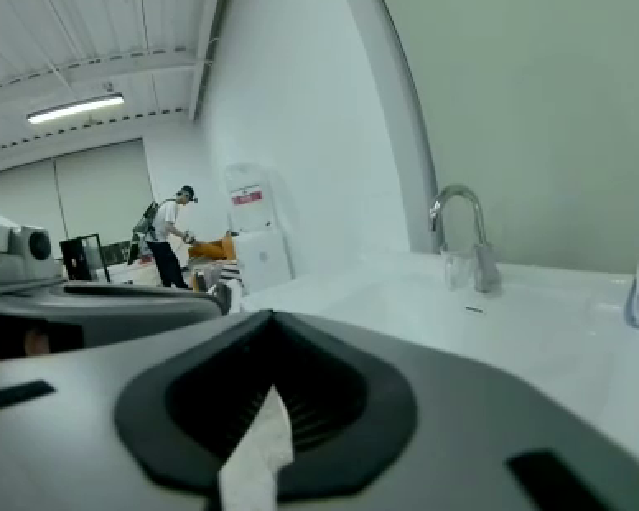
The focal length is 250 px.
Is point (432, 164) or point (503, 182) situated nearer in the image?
point (503, 182)

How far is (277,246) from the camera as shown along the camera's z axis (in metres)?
1.636

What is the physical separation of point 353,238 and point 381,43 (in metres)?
0.747

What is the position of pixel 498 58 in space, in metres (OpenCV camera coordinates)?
(0.501, -0.478, 0.463)

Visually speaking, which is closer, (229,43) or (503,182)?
(503,182)

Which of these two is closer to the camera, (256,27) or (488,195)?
(488,195)

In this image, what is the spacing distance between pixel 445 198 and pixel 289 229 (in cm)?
121.8

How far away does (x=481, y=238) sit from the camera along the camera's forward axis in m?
0.514

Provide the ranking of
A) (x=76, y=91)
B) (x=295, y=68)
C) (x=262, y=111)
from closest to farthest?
(x=295, y=68), (x=262, y=111), (x=76, y=91)

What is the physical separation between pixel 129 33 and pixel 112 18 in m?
0.270

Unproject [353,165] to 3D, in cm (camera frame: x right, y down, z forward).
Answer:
(13.3, -33.1, 89.4)

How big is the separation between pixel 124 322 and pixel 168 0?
253.7 cm

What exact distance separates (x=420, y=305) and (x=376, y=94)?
0.634 meters

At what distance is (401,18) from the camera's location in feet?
1.977

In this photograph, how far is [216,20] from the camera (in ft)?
4.796

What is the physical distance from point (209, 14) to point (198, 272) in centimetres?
223.8

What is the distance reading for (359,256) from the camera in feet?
3.453

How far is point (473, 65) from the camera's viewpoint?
523mm

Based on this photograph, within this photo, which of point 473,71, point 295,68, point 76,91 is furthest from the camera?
point 76,91

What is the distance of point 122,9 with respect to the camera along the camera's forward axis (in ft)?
3.182

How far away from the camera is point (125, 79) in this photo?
193.4 centimetres

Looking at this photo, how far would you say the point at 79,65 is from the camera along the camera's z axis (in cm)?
132.7

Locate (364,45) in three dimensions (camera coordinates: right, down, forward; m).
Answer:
(0.170, -0.653, 0.615)
